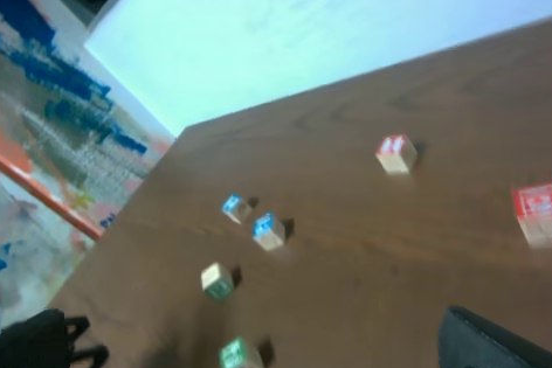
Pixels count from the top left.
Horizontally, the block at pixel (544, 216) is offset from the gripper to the right.
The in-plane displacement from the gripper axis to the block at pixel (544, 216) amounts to 213 millimeters right and 53 millimeters down.
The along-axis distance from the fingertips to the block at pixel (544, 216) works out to 171 millimeters.
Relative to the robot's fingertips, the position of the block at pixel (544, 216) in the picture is higher.
